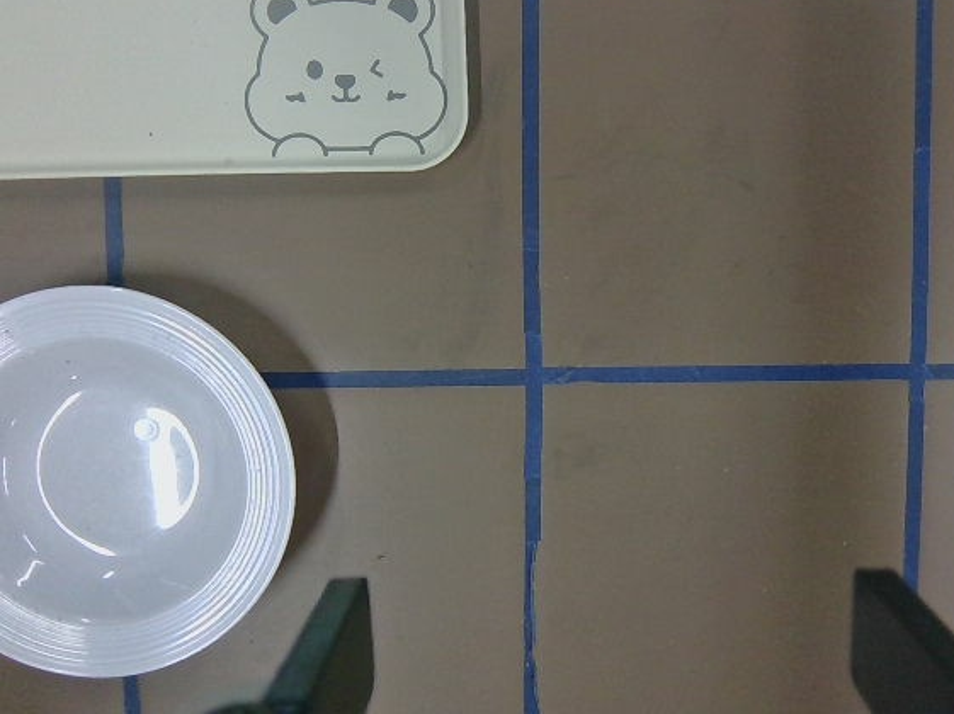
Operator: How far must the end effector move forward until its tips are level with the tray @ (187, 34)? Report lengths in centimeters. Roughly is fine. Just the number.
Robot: 31
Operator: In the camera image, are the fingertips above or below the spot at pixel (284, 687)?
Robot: above
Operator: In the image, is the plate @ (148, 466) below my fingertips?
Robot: no
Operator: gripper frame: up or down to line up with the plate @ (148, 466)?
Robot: down
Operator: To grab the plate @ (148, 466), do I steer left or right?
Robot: left
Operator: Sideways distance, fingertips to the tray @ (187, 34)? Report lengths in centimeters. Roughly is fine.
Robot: 22 left
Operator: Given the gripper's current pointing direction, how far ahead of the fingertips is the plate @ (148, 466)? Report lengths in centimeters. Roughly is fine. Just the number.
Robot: 30
